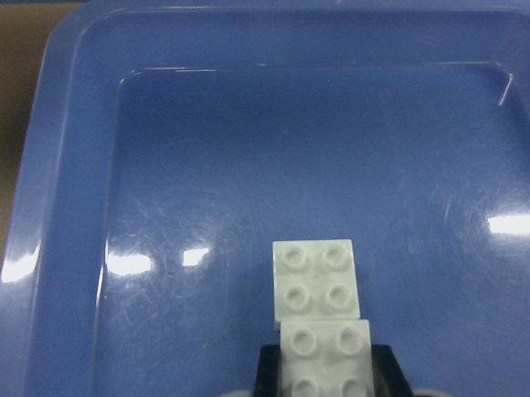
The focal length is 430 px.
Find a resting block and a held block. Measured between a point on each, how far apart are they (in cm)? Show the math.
Resting block: at (315, 280), depth ≈ 16.3 cm
Held block: at (327, 369), depth ≈ 14.7 cm
Gap in the image plane ≈ 2.9 cm
Depth gap = 16.3 - 14.7 = 1.6 cm
Straight-line distance = √(gap in the image plane² + depth gap²) = √(2.9² + 1.6²) = 3.3 cm
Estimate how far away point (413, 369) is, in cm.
17.1
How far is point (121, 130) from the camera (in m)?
0.211
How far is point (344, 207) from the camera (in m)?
0.200
